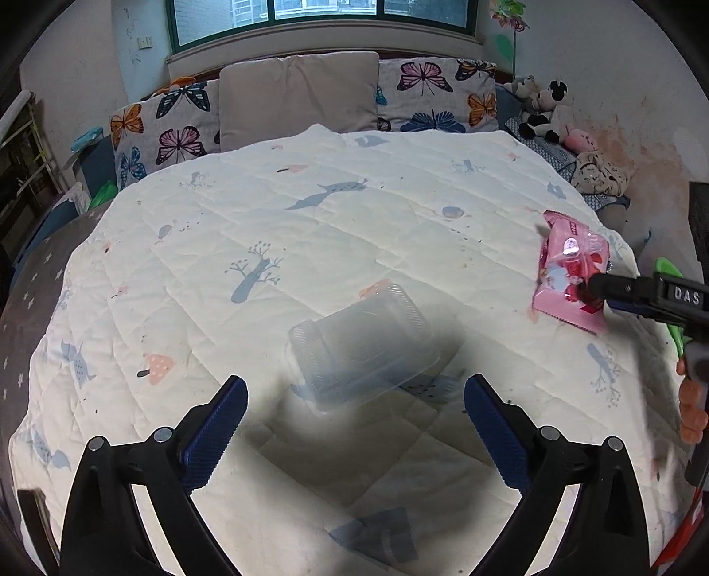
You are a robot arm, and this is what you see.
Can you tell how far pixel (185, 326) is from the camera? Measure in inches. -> 7.1 inches
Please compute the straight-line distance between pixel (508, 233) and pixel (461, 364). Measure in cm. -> 15.9 centimetres
